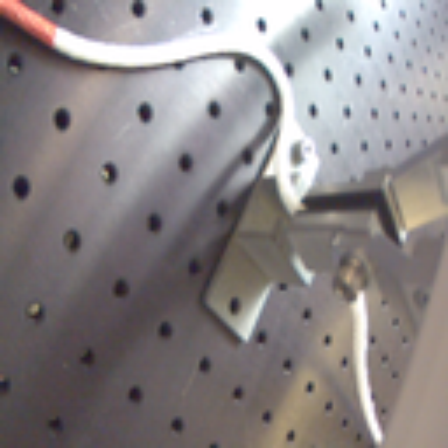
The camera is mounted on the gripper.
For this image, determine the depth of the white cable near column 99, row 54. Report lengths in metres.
0.128 meters
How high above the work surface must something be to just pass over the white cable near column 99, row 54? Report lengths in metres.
0.025 meters
